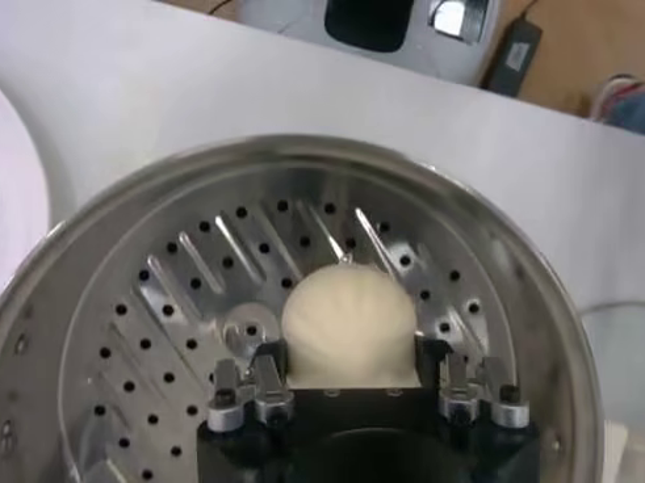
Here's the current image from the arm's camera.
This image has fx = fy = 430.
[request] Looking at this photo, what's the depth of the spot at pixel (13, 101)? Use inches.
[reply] About 15.1 in.
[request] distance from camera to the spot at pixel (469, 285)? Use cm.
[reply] About 26.8 cm.
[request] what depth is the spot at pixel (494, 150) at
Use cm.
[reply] About 42.0 cm.
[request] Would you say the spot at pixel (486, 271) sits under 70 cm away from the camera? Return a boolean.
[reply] True
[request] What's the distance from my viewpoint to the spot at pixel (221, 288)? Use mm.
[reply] About 260 mm.
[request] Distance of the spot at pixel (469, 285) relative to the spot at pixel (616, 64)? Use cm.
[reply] About 126.9 cm.
